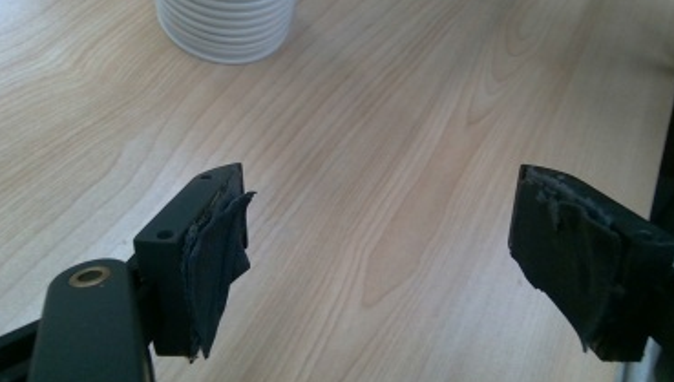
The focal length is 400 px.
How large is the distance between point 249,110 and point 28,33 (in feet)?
0.358

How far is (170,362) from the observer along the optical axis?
0.497ft

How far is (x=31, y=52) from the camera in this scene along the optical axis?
185 millimetres

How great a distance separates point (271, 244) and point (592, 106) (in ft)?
0.794

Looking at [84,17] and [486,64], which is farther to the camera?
[486,64]

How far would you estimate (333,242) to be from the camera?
0.186 metres

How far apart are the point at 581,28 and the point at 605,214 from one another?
0.299 metres

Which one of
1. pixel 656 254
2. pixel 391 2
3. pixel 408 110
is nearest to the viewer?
pixel 656 254

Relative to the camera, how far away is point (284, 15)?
0.659 ft

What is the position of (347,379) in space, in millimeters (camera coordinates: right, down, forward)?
(5, 78, 165)

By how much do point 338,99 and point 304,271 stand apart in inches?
3.82

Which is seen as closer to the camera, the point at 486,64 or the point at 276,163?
the point at 276,163

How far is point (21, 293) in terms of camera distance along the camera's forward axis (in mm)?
148

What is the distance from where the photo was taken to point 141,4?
0.690 ft

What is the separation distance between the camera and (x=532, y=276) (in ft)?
0.313

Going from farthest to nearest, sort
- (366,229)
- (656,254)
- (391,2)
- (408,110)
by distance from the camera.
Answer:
1. (391,2)
2. (408,110)
3. (366,229)
4. (656,254)

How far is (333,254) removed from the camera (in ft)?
0.603

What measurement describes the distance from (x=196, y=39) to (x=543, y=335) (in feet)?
0.741

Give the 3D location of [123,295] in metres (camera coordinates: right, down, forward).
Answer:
(-0.033, 0.016, 0.062)

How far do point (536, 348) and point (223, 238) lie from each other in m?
0.175

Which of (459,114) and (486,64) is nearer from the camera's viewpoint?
(459,114)

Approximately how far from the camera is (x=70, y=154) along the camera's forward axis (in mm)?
171

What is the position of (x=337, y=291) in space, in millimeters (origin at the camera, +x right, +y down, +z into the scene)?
(0, 45, 178)
